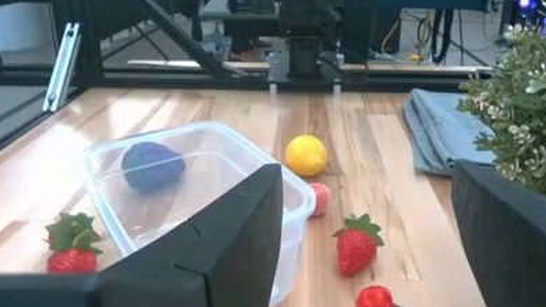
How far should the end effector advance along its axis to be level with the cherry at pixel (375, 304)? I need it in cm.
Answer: About 13.2 cm.
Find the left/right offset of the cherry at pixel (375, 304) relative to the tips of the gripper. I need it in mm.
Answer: 21 mm right.
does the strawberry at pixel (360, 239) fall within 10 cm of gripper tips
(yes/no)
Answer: no
